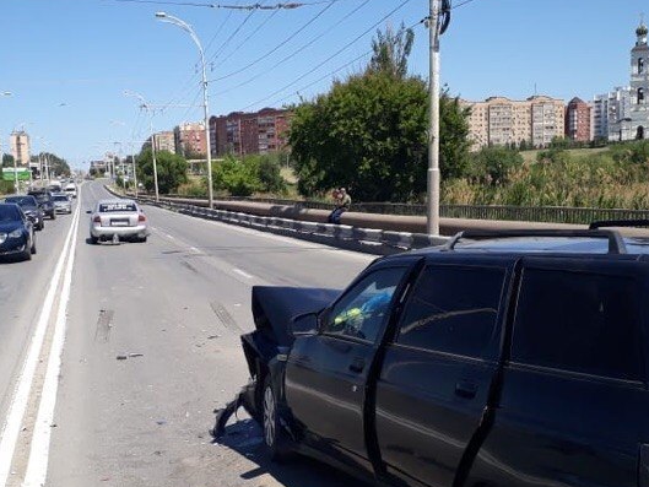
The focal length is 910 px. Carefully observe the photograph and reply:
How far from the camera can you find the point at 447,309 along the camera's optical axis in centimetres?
442

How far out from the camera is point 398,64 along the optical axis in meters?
53.6

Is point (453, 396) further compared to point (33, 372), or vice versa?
point (33, 372)

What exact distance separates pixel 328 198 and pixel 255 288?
37.7 m

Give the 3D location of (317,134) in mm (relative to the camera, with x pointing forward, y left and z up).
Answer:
(41838, 356, 4959)

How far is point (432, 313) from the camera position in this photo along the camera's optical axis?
4.53 meters

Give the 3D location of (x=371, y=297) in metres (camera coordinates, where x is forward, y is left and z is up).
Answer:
(5.17, -0.26, -0.31)

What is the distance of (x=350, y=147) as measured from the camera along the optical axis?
40734 millimetres

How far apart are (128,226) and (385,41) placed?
25.7 meters

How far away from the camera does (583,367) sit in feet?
11.6

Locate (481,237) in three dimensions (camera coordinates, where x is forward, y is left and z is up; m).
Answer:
(5.06, -0.86, 0.03)

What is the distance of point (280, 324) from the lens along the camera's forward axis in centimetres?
669

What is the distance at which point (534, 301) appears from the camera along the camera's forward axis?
389 cm

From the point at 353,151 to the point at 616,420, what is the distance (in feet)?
124

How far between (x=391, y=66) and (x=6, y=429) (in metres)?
47.6

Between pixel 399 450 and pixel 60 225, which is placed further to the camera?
pixel 60 225

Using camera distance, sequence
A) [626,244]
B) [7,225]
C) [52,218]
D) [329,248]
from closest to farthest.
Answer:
1. [626,244]
2. [7,225]
3. [329,248]
4. [52,218]

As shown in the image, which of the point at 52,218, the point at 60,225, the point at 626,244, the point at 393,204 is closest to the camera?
the point at 626,244

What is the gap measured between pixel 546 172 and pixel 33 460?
28.0m

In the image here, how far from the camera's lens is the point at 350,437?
4998mm

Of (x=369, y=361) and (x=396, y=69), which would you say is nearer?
(x=369, y=361)

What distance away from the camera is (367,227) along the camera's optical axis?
3287cm

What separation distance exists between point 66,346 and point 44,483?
5618 mm
